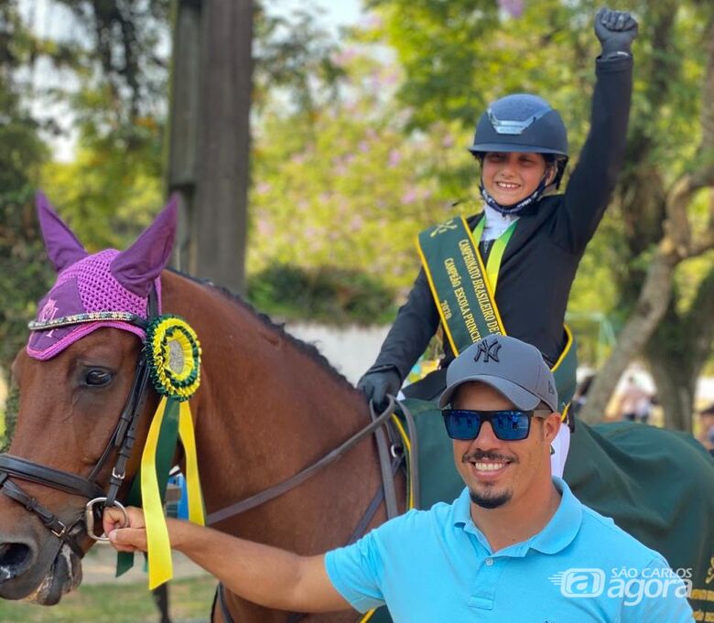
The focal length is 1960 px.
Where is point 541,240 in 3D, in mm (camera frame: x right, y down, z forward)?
(633, -245, 6734)

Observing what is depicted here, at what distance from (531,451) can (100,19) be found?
1702 centimetres

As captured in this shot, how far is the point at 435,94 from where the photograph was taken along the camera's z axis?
2272cm

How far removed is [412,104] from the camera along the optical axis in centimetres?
2309

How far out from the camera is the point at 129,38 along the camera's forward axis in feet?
68.3

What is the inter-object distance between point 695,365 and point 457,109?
5.27 metres

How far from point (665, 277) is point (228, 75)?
8231mm

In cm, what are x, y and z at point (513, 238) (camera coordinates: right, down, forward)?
(55, -26, 685)

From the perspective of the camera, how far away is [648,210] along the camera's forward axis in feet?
80.0

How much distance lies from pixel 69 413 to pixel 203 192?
9.79 meters

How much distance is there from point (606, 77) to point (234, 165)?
8893 millimetres

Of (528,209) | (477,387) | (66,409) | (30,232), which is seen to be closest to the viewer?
(477,387)

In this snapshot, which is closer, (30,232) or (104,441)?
(104,441)

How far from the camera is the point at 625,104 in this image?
630 centimetres

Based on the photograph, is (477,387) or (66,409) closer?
(477,387)

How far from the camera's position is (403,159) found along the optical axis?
40.2m

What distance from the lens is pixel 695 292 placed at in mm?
26406

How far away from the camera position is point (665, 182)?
98.2 ft

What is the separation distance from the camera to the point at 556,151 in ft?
22.2

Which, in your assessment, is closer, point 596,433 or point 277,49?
point 596,433

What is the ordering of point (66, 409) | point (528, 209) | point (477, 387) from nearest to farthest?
point (477, 387) < point (66, 409) < point (528, 209)

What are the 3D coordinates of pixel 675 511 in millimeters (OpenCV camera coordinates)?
(1157, 729, 7133)

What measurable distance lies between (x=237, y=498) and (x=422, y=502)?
62cm
